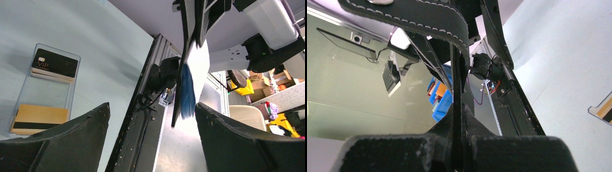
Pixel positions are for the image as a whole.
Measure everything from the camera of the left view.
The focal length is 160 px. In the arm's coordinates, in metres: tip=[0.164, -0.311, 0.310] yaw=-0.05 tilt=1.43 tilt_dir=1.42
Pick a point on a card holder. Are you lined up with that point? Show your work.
Card holder: pixel (50, 91)
Spot straight below the gripper: (75, 146)
Gap right in the picture ≈ -0.087 m
Gap up in the picture ≈ 0.118 m
Picture right, in the arm's axes = (cos(yaw), sin(yaw)) = (cos(-0.05), sin(-0.05)) = (0.999, -0.050)
Picture up, in the arm's axes = (-sin(yaw), cos(yaw)) = (0.050, 0.999)
Move = gap right × picture right + gap up × picture up = -0.087 × (0.999, -0.050) + 0.118 × (0.050, 0.999) = (-0.081, 0.122) m
Target = tip + move = (0.164, -0.311) + (-0.081, 0.122) = (0.083, -0.189) m
Distance to move = √((-0.081)² + 0.122²) = 0.146 m
Lined up (within 0.02 m)? 0.146 ≥ 0.02, so no
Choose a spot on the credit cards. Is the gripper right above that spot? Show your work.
Credit cards: pixel (54, 64)
Spot straight below the gripper: (75, 146)
Gap right in the picture ≈ -0.098 m
Gap up in the picture ≈ 0.166 m
Picture right, in the arm's axes = (cos(yaw), sin(yaw)) = (cos(-0.05), sin(-0.05)) = (0.999, -0.050)
Picture up, in the arm's axes = (-sin(yaw), cos(yaw)) = (0.050, 0.999)
Move = gap right × picture right + gap up × picture up = -0.098 × (0.999, -0.050) + 0.166 × (0.050, 0.999) = (-0.090, 0.171) m
Target = tip + move = (0.164, -0.311) + (-0.090, 0.171) = (0.074, -0.140) m
Distance to move = √((-0.090)² + 0.171²) = 0.193 m
Lined up (within 0.02 m)? 0.193 ≥ 0.02, so no
